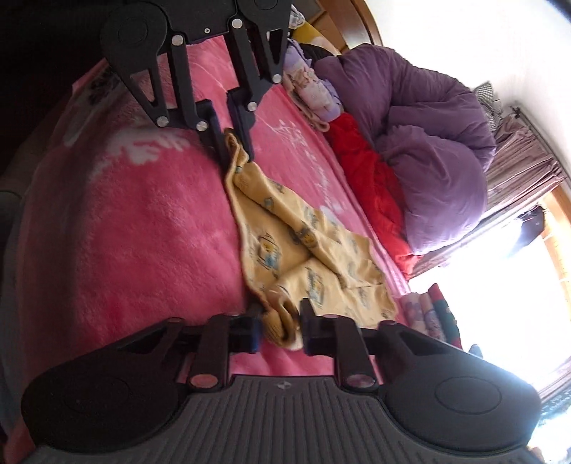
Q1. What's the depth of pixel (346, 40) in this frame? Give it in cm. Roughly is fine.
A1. I'd estimate 115 cm.

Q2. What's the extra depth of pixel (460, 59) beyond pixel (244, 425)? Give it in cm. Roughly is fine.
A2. Pixel (460, 59) is farther by 127 cm.

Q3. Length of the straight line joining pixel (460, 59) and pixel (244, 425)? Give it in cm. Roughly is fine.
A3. Somewhere around 234 cm.

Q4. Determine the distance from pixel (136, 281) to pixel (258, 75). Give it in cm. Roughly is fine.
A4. It comes to 15 cm.

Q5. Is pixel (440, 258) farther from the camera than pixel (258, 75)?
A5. yes

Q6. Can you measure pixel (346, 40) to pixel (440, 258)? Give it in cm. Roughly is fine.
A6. Around 184 cm, point to point.

